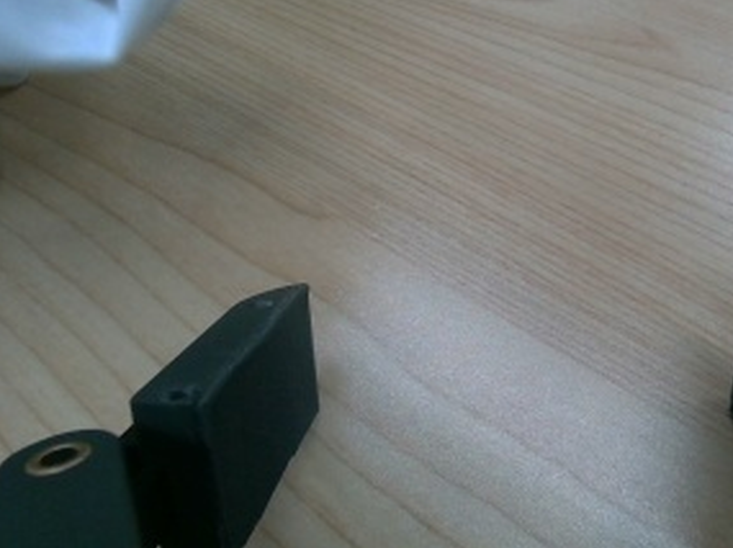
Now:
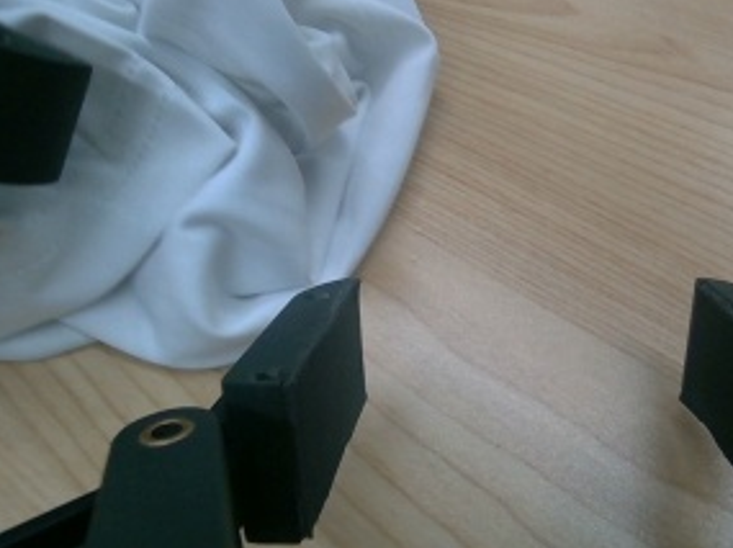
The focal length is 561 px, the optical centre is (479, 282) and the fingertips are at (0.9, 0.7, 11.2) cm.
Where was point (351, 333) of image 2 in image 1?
[297, 342]
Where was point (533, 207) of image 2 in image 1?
[504, 212]
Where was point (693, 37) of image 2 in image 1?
[674, 29]
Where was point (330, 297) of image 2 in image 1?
[272, 305]
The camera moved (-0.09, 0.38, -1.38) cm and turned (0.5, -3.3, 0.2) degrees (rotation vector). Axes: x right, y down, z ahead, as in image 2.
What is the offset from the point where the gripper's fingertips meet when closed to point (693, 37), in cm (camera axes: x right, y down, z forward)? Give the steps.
In image 1: (674, 29)
Lens distortion: small
Corrected for the turn = (674, 29) rotated by (-0.5, 3.3, -0.2) degrees = (709, 29)
Shift in x = 709 - 693 = 16 px
Pixels from centre = 709 - 479 = 230 px
Depth = (focal length * move right - pixels from centre * move ahead) / shift = (561 * (-0.09) - 230 * (-1.38)) / 16 = (-50.49 - (-317.4)) / 16 = 266.91 / 16 = 16.7 cm
Right of the camera = (x - centre x) * depth / focal length = (693 - 479) * 16.7 / 561 = 6.4 cm
Down from the camera = (y - centre y) * depth / focal length = (37 - 282) * 16.7 / 561 = -7.3 cm
From the fingertips = (right, down, depth) - fingertips = (6.4, -7.3, 16.7) - (0.9, 0.7, 11.2) = (5.5, -8.0, 5.5) cm
Between the fingers? no
